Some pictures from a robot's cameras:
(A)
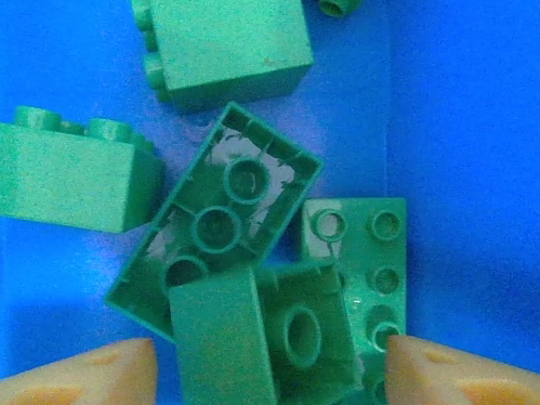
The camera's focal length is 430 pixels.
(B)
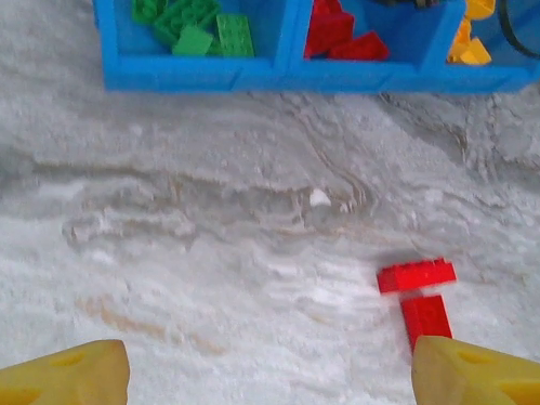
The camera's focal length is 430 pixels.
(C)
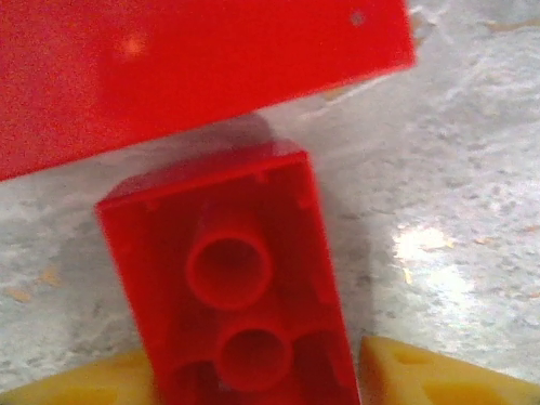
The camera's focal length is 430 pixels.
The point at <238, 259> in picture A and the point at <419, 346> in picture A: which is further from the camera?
the point at <238, 259> in picture A
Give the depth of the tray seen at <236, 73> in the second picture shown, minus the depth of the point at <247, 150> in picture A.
24.1 cm
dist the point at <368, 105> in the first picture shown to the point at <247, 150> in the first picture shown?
4.7 cm
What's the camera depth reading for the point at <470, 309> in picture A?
10.1 cm
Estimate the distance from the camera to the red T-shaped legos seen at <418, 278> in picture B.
38.1 cm
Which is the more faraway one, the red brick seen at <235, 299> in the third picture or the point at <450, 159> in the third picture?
the point at <450, 159> in the third picture
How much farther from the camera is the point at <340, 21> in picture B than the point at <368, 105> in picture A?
29.2 cm
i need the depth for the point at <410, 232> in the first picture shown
12.9 cm
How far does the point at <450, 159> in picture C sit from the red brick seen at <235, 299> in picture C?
5.3 cm
